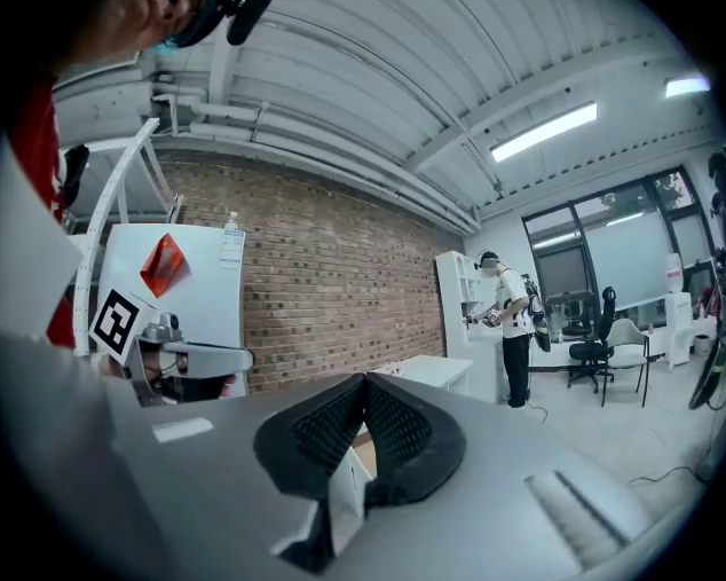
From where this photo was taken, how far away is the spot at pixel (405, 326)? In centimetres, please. 170.9 cm
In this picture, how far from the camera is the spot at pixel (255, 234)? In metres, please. 1.060 m
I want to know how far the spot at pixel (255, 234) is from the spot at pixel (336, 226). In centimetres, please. 66.2 cm
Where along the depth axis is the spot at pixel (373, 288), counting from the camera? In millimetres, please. 1561 mm
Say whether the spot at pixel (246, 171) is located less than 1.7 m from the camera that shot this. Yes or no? Yes
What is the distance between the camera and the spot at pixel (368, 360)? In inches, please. 54.7 in
